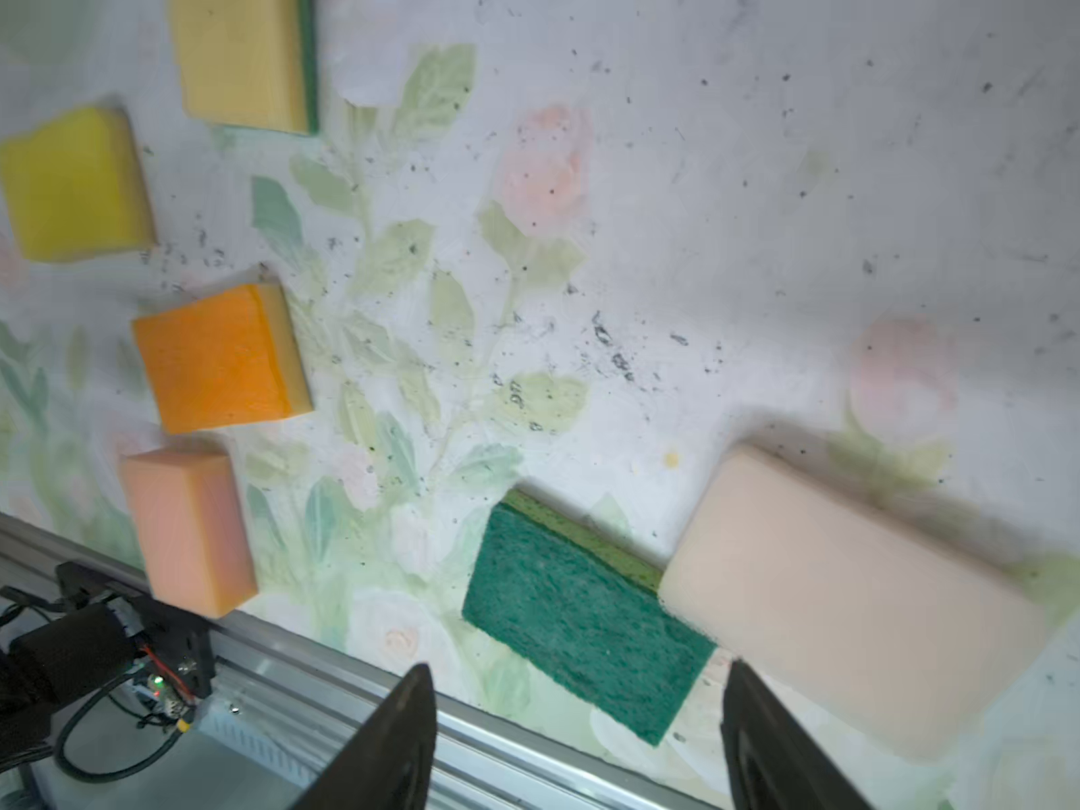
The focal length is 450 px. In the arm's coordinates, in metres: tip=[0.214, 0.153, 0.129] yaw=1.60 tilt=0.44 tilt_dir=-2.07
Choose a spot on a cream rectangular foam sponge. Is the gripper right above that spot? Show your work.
Cream rectangular foam sponge: at (854, 609)
Spot straight below the gripper: (675, 482)
Error right in the image ≈ 0.069 m
Error up in the image ≈ -0.027 m
Image right, in the arm's axes = (cos(yaw), sin(yaw)) = (cos(1.60), sin(1.60)) = (-0.029, 1.000)
Image up, in the arm's axes = (-sin(yaw), cos(yaw)) = (-1.000, -0.029)
Move = error right · image right + error up · image up = 0.069 · (-0.029, 1.000) + (-0.027) · (-1.000, -0.029) = (0.025, 0.070) m
Goal = tip + move = (0.214, 0.153) + (0.025, 0.070) = (0.239, 0.223) m
Length of the move = √(0.025² + 0.070²) = 0.074 m
Lined up (within 0.02 m)? 0.074 ≥ 0.02, so no
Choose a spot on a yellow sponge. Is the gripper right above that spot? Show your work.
Yellow sponge: at (67, 167)
Spot straight below the gripper: (675, 482)
Error right in the image ≈ -0.366 m
Error up in the image ≈ 0.149 m
Image right, in the arm's axes = (cos(yaw), sin(yaw)) = (cos(1.60), sin(1.60)) = (-0.029, 1.000)
Image up, in the arm's axes = (-sin(yaw), cos(yaw)) = (-1.000, -0.029)
Move = error right · image right + error up · image up = -0.366 · (-0.029, 1.000) + 0.149 · (-1.000, -0.029) = (-0.138, -0.370) m
Goal = tip + move = (0.214, 0.153) + (-0.138, -0.370) = (0.076, -0.217) m
Length of the move = √((-0.138)² + (-0.370)²) = 0.395 m
Lined up (within 0.02 m)? 0.395 ≥ 0.02, so no
